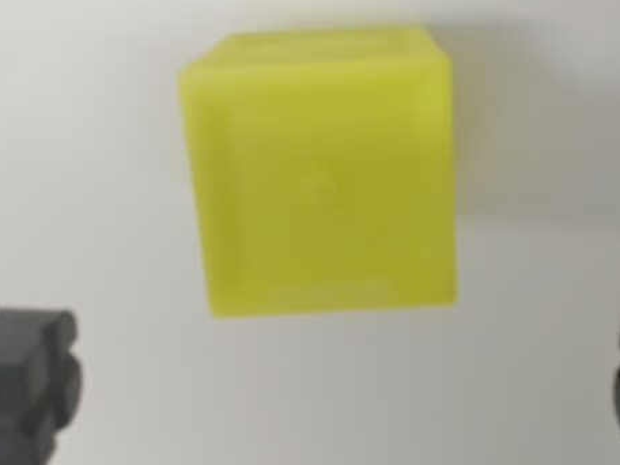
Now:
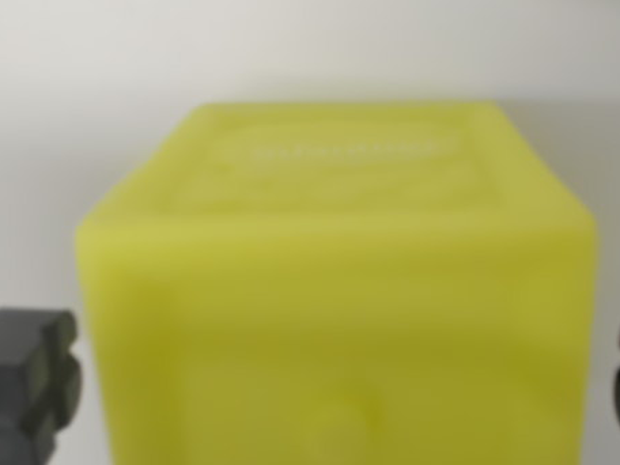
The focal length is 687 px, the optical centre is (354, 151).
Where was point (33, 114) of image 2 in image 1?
[118, 45]
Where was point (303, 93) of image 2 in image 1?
[296, 24]
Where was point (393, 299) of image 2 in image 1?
[346, 110]
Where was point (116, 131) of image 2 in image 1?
[173, 55]
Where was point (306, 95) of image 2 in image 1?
[298, 26]
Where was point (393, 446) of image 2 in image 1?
[351, 199]
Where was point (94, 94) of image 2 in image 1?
[158, 30]
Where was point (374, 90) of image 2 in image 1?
[343, 20]
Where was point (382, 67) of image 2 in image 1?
[347, 5]
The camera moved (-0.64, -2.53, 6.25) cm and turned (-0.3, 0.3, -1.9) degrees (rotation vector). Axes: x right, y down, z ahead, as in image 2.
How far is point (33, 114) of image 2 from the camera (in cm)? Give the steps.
Same point in image 1: (118, 45)
Lens distortion: small
Corrected for the turn = (118, 45) rotated by (0.3, -0.3, 1.9) degrees = (117, 33)
Disparity in x = 117 - 33 = 84 px
Pixels from centre = 117 - 354 = -237 px
Depth = (focal length * move right - pixels from centre * move ahead) / disparity = (687 * (-0.64) - (-237) * 6.25) / 84 = (-439.68 - (-1481.25)) / 84 = 1041.57 / 84 = 12.4 cm
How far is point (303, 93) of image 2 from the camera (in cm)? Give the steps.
Same point in image 1: (296, 24)
Lens distortion: small
Corrected for the turn = (296, 24) rotated by (0.3, -0.3, 1.9) degrees = (297, 18)
Disparity in y = 18 - 93 = -75 px
Pixels from centre = 18 - 151 = -133 px
Depth = (focal length * move down - pixels from centre * move ahead) / disparity = (687 * (-2.53) - (-133) * 6.25) / (-75) = (-1738.11 - (-831.25)) / (-75) = -906.86 / (-75) = 12.1 cm
